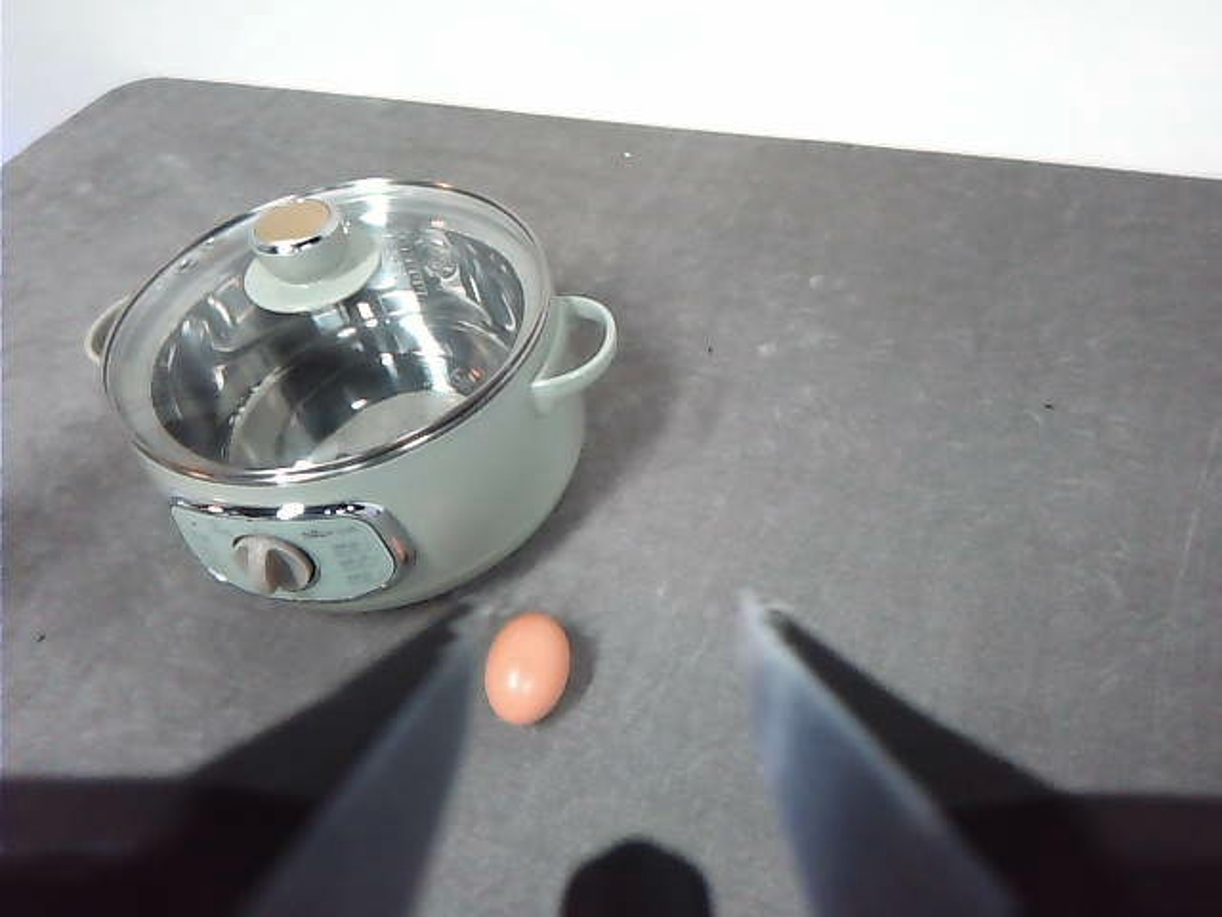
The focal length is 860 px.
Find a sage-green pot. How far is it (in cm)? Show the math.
Position in the image: (468, 490)
Edges: (167, 498), (552, 290)
Apparent span = √((552 - 167)² + (498 - 290)²) = 438 px
Real span ≈ 21.6 cm
Depth = focal length × real span / apparent span = 860 × 21.6 / 438 = 42.4 cm
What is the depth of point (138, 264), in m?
0.741
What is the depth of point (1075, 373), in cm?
55.8
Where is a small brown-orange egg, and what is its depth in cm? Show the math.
Position in the image: (529, 667)
Edges: (528, 614), (528, 725)
Apparent span = 725 - 614 = 111 px
Real span ≈ 5.5 cm
Depth = focal length × real span / apparent span = 860 × 5.5 / 111 = 42.6 cm
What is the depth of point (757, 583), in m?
0.485
